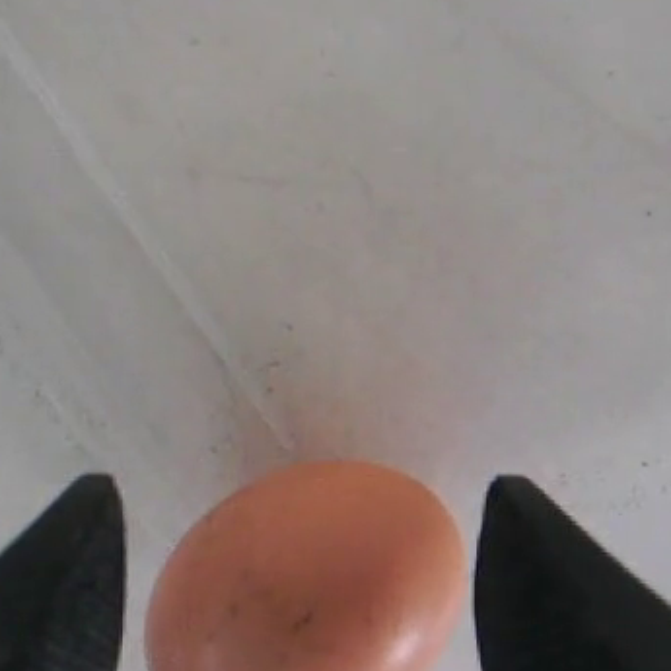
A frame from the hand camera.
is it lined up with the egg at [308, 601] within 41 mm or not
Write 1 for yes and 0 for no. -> 1
